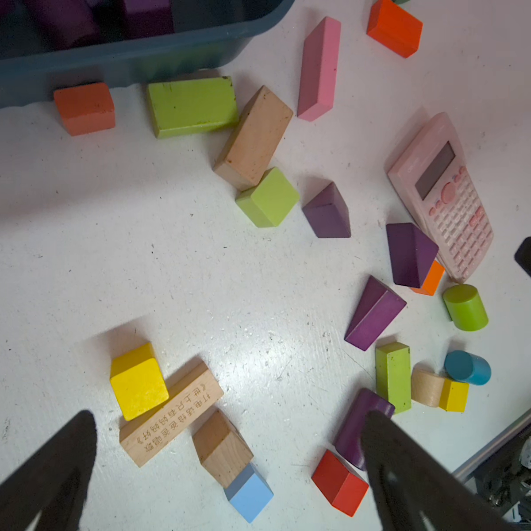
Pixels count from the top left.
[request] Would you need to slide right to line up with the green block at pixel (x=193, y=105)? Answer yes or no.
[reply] no
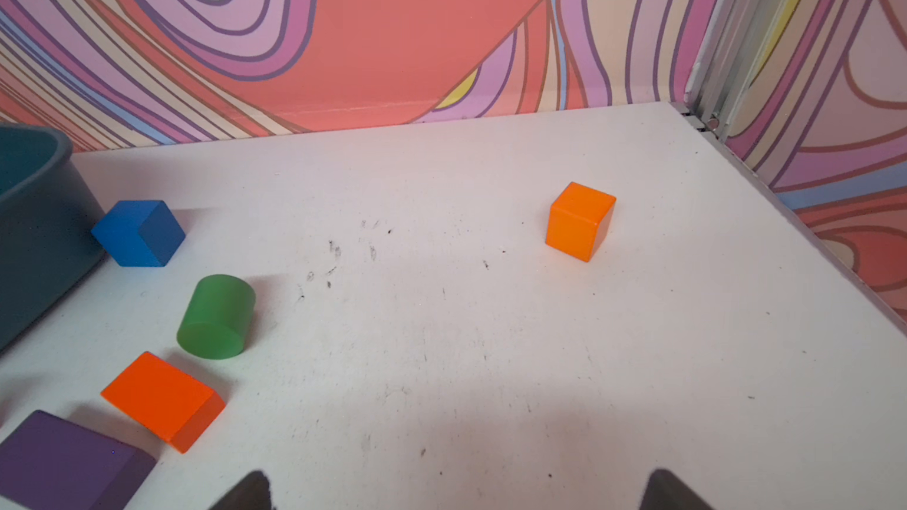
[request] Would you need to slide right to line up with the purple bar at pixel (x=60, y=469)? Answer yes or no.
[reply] no
